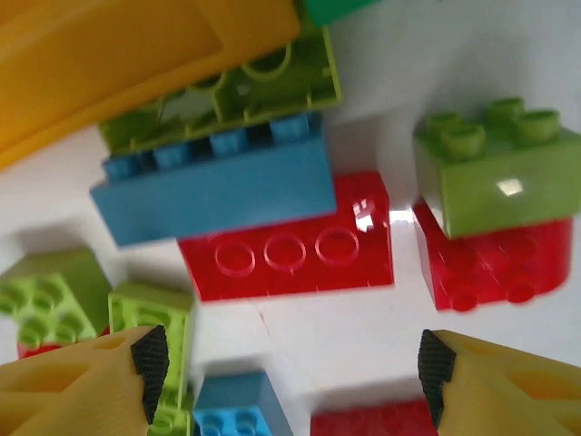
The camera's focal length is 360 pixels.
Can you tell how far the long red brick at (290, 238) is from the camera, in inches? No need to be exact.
4 in

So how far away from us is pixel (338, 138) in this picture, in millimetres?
113 mm

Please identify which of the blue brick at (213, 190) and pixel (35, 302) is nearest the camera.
the blue brick at (213, 190)

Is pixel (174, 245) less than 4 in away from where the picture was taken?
no

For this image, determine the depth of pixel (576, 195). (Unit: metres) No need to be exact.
0.08 m

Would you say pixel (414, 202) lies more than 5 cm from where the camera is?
yes

